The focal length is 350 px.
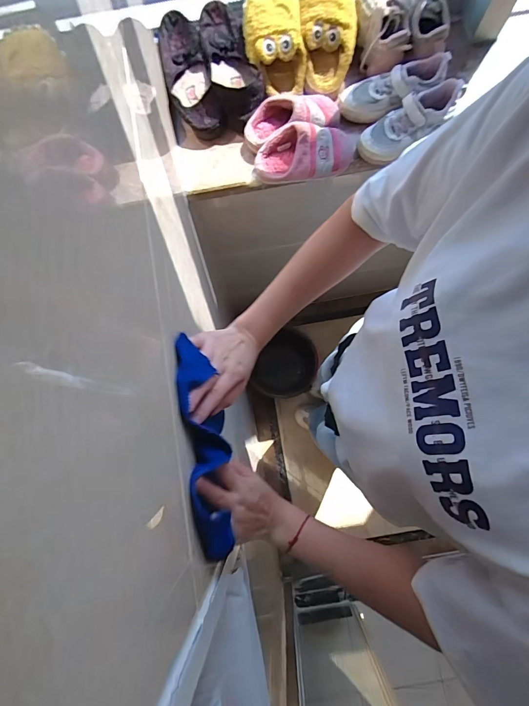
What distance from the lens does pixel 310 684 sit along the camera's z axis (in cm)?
120.0

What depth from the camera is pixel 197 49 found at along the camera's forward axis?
65.5 cm

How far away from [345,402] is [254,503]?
16.4cm

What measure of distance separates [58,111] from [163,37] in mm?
238

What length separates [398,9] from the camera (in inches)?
24.17

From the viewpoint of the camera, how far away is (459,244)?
268 millimetres

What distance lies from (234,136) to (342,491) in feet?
3.855

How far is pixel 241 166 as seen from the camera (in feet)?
2.180

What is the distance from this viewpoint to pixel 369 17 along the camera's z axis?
623 mm

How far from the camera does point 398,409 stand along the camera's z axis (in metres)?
0.287

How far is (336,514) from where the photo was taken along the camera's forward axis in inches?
50.57

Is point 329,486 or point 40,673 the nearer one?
point 40,673

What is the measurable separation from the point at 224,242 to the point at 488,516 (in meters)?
0.813

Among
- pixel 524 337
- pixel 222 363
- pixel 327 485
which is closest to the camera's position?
pixel 524 337

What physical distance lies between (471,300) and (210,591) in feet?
1.113

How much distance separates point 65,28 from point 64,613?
3.100ft

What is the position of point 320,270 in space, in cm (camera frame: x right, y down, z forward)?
(7.4, -10.9, 46.2)

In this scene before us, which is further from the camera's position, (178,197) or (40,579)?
(178,197)

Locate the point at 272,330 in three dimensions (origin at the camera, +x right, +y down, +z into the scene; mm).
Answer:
(10, -31, 478)

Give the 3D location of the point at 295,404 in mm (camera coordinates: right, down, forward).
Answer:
(121, 202, 1368)

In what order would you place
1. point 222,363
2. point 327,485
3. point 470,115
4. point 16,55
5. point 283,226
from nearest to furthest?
point 470,115, point 222,363, point 16,55, point 283,226, point 327,485

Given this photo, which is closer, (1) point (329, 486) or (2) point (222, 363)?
(2) point (222, 363)

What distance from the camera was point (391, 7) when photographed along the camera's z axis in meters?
0.613
